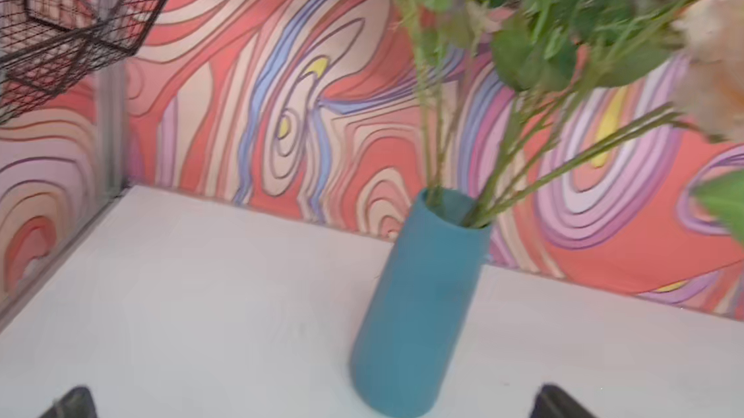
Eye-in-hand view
need width of the blue vase at (423,308)
Tell me briefly.
Answer: Something like 8.4 centimetres.
Say the depth of the blue vase at (423,308). Tell me briefly.
Answer: Its depth is about 39.4 centimetres.
What's the real length of the blue vase at (423,308), longest dimension? Tell me briefly.
Answer: I make the blue vase at (423,308) about 22.3 centimetres.
